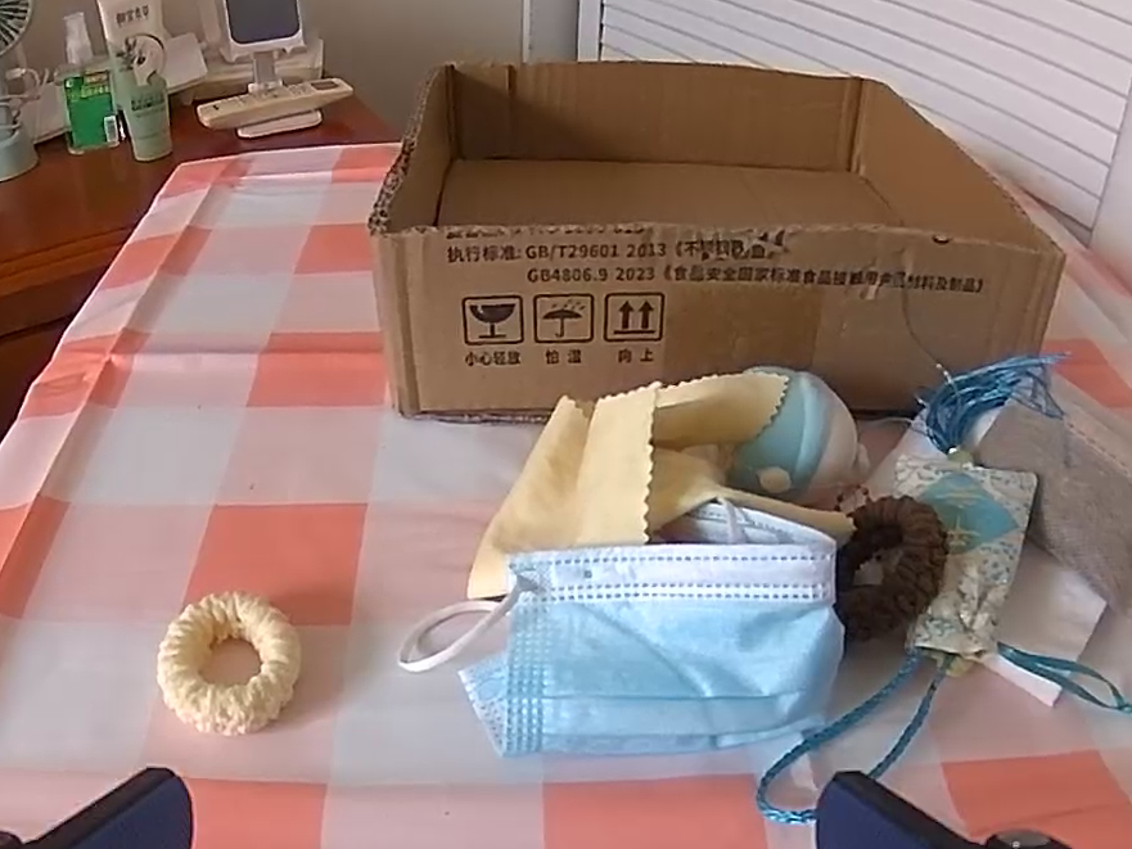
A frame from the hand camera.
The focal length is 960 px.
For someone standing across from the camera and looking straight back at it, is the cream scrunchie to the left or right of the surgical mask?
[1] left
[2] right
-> [2] right
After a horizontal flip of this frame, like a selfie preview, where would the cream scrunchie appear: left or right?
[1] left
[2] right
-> [2] right
